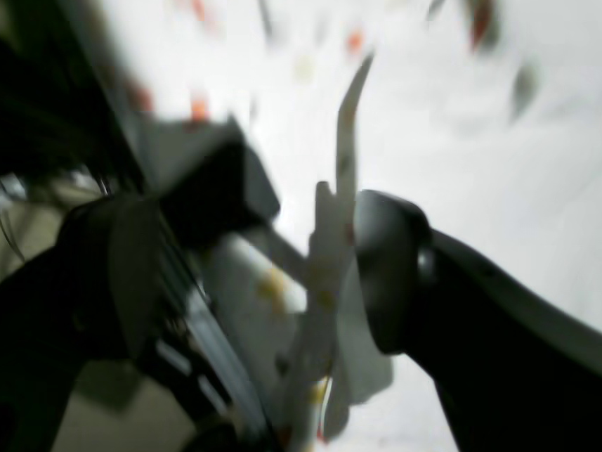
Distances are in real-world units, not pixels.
The estimated distance from the spot at pixel (433, 112) to the spot at pixel (94, 33) is 14.0 centimeters.
Between the spot at pixel (12, 399) and the spot at pixel (466, 8), the greater distance from the camera belongs to the spot at pixel (466, 8).
The actual distance between the spot at pixel (12, 399) and the spot at pixel (466, 8) is close to 20.5 centimeters.
